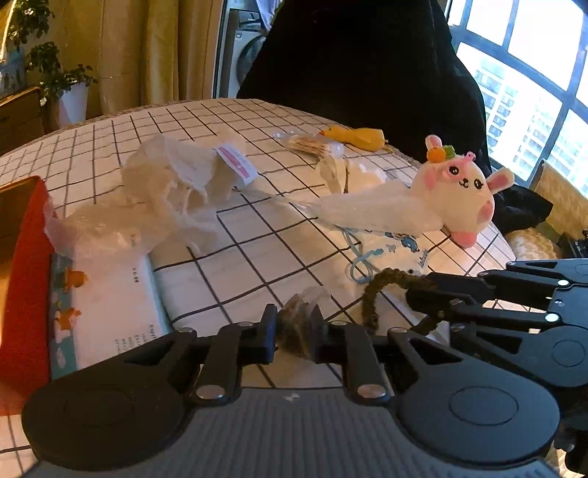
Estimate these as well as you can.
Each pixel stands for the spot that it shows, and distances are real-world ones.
dist point 285,118 to point 98,244 ... 41.5 centimeters
dist point 467,362 to point 319,342 ... 5.1 centimeters
dist point 416,269 to point 117,238 ... 25.4 centimeters
viewer distance to point 319,342 ... 9.3 centimeters
farthest of point 266,126 and point 98,244 ... point 266,126
depth diff point 416,269 - point 467,362 ... 17.2 centimeters
